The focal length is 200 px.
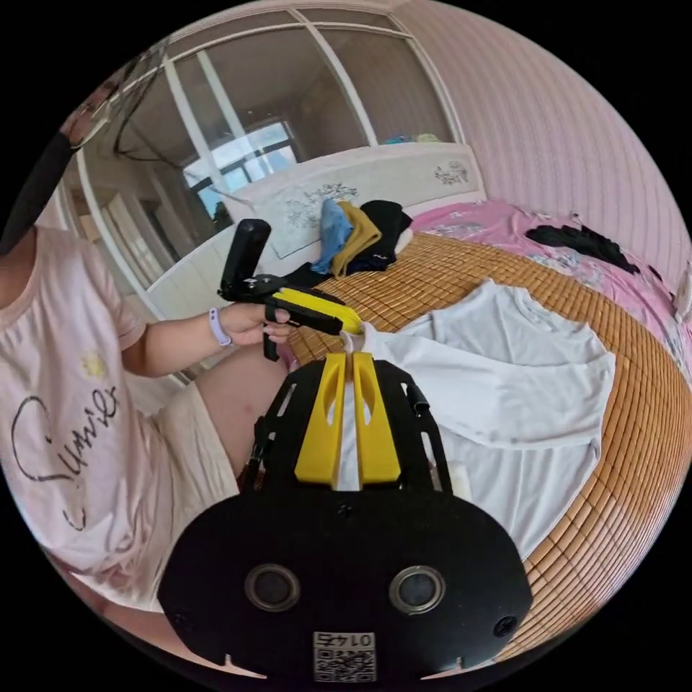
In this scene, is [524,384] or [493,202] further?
[493,202]

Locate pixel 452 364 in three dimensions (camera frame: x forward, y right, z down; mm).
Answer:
(363, 205, 23)

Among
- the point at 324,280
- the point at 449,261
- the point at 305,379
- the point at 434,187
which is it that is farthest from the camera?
the point at 434,187

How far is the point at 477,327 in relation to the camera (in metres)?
0.403

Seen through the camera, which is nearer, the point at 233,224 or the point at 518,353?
the point at 518,353

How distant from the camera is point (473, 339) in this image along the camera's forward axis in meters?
0.385

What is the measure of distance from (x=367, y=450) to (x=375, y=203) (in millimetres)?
975

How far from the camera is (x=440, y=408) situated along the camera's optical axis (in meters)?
0.316

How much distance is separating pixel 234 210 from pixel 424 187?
120.7cm

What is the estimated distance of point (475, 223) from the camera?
888 mm

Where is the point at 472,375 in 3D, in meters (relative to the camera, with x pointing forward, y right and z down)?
(0.334, 0.234, 0.042)

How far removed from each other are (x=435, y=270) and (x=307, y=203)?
77.7 cm

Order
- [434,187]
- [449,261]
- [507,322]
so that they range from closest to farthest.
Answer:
[507,322]
[449,261]
[434,187]

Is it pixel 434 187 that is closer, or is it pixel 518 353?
pixel 518 353

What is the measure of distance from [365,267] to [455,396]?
622 millimetres

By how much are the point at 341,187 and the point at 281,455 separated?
50.40 inches

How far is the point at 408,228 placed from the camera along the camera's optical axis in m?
0.819

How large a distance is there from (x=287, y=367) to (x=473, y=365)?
464mm

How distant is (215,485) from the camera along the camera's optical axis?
0.279 m

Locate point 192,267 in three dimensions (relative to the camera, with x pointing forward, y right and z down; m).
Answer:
(0.919, -0.919, -0.504)

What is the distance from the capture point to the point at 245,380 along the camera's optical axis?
1.460 ft

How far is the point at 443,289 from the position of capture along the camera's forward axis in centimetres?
54.3

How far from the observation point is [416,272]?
0.659 meters
